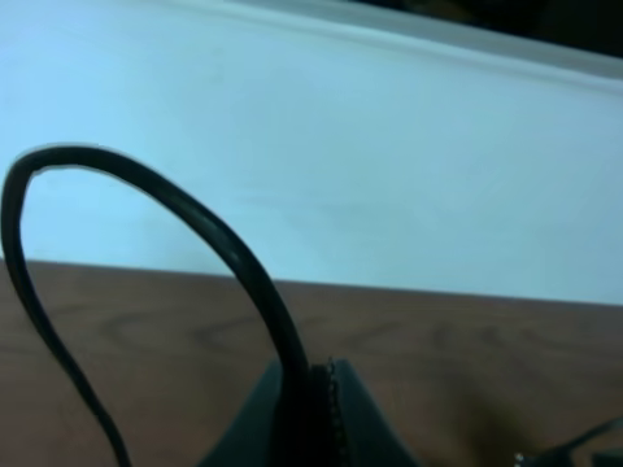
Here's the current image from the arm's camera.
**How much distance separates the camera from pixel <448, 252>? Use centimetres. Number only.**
62.8

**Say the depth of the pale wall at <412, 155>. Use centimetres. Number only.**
51.2

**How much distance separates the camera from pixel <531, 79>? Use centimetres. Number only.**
46.2

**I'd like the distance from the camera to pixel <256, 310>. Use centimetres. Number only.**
58.3

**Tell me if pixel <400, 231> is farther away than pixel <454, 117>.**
yep

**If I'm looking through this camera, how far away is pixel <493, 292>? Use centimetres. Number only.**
70.1

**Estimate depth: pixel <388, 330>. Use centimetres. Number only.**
60.7

